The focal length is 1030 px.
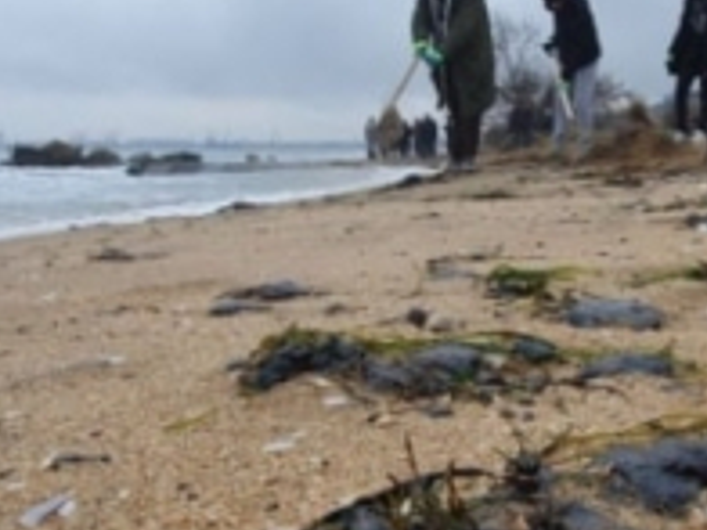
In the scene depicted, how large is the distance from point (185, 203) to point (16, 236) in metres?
3.70

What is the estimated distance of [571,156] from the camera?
424 inches

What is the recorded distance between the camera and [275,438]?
6.47 ft

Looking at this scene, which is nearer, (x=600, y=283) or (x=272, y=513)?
(x=272, y=513)

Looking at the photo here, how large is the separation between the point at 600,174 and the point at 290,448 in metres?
6.63

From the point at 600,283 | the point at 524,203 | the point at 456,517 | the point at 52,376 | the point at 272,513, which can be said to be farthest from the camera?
the point at 524,203

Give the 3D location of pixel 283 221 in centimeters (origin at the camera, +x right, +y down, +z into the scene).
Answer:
(-44, -28, 708)

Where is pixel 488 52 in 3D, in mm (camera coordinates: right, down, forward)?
(1391, -2123, 10354)

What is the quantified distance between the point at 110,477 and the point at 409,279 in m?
1.99

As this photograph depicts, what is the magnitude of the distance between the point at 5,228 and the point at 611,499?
353 inches

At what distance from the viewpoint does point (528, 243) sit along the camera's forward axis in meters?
4.45

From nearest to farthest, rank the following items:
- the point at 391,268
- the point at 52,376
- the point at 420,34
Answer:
the point at 52,376, the point at 391,268, the point at 420,34

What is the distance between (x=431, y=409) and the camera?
2.01m

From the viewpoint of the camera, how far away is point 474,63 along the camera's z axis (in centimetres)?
1026

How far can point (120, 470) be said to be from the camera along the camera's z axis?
74.9 inches

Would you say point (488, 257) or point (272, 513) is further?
point (488, 257)

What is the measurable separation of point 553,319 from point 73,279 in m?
2.69

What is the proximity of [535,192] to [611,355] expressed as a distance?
199 inches

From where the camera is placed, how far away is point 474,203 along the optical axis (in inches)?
267

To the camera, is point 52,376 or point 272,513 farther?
point 52,376

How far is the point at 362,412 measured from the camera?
205 cm

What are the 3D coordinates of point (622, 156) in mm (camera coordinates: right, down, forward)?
(2595, -1035, 9681)

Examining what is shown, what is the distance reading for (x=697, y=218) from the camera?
4568 millimetres
